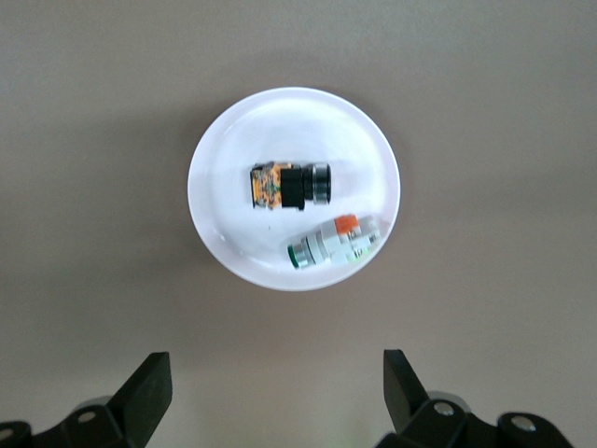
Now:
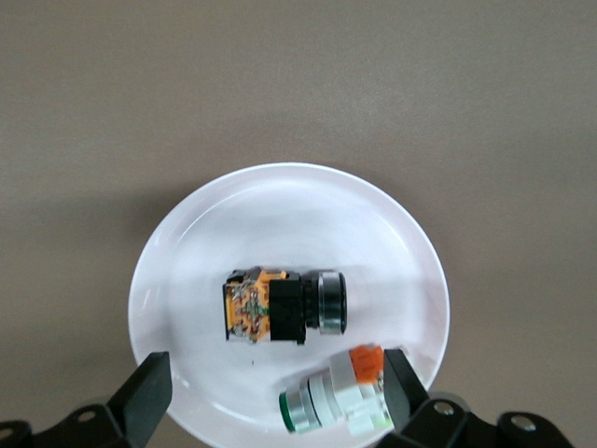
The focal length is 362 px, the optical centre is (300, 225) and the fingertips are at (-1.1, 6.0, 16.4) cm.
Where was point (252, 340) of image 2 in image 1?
[269, 208]
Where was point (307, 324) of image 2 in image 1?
[305, 197]
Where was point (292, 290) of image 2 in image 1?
[295, 175]
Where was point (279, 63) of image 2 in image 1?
[284, 9]
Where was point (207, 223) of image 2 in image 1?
[236, 131]
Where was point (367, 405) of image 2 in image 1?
[344, 247]
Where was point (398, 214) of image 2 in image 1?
[367, 123]
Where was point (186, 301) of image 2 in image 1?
[224, 185]
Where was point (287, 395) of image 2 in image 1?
[293, 246]
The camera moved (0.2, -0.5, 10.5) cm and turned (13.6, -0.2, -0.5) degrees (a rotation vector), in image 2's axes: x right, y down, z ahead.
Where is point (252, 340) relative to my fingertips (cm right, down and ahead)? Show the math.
Match in image 1: (269, 208)
Lens distortion: small
Without the rotation = (269, 208) rotated by (-13.6, 0.2, 0.5) degrees = (270, 295)
Shift in y = 295 - 340 = -45 px
Pixels from centre = 295 - 225 = 70 px
Depth = (focal length * move down - pixels from centre * move ahead) / shift = (362 * (-0.5) - 70 * 10.5) / (-45) = (-181 - 735) / (-45) = -916 / (-45) = 20.4 cm
Right of the camera = (x - centre x) * depth / focal length = (252 - 300) * 20.4 / 362 = -2.7 cm
Down from the camera = (y - centre y) * depth / focal length = (340 - 225) * 20.4 / 362 = 6.5 cm
From the fingertips = (right, down, depth) - fingertips = (-2.7, 6.5, 20.4) - (-1.1, 6.0, 16.4) = (-1.6, 0.5, 4.0) cm
Between the fingers? no
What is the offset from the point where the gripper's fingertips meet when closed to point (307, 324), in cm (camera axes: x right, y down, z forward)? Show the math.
Match in image 1: (305, 197)
Lens distortion: small
Without the rotation = (305, 197) rotated by (-13.6, 0.2, 0.5) degrees = (306, 284)
Shift in y = 284 - 324 = -40 px
Pixels from centre = 284 - 225 = 59 px
Depth = (focal length * move down - pixels from centre * move ahead) / shift = (362 * (-0.5) - 59 * 10.5) / (-40) = (-181 - 619.5) / (-40) = -800.5 / (-40) = 20.0 cm
Right of the camera = (x - centre x) * depth / focal length = (307 - 300) * 20.0 / 362 = 0.4 cm
Down from the camera = (y - centre y) * depth / focal length = (324 - 225) * 20.0 / 362 = 5.5 cm
From the fingertips = (right, down, depth) - fingertips = (0.4, 5.5, 20.0) - (-1.1, 6.0, 16.4) = (1.5, -0.5, 3.6) cm
Between the fingers? no
